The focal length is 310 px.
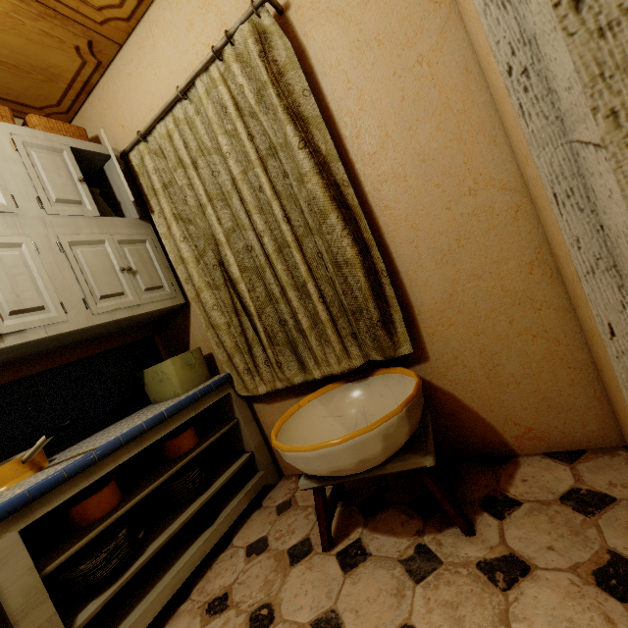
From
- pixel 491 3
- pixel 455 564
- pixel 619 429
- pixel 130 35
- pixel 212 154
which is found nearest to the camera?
pixel 491 3

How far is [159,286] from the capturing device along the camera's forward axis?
201 cm

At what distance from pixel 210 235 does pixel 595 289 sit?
1.65 metres

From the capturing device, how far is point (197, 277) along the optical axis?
6.41ft

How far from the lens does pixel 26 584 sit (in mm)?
1055

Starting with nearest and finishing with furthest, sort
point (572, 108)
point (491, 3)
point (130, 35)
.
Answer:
point (572, 108) → point (491, 3) → point (130, 35)

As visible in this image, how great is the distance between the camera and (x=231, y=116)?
160 centimetres

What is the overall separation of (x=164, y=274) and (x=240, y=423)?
110 cm

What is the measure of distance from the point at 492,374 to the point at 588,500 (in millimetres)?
525

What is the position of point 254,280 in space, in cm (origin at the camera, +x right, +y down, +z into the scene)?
(-33, -19, 176)

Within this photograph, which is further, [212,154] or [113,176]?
[113,176]

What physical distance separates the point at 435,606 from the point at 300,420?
0.84 m

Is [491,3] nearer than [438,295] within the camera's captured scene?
Yes

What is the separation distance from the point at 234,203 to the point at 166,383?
1145 mm

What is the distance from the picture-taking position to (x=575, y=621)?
2.68 feet

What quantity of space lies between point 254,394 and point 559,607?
156cm

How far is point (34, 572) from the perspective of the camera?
1079 mm

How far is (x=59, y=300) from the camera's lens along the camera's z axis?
5.04ft

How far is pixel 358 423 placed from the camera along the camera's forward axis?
5.16 feet

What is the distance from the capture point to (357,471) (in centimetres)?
115

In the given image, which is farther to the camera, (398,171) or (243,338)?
(243,338)

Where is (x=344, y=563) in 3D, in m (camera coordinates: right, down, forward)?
(0.13, 1.01, 1.27)

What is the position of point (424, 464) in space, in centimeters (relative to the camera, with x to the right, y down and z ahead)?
(40, 55, 115)
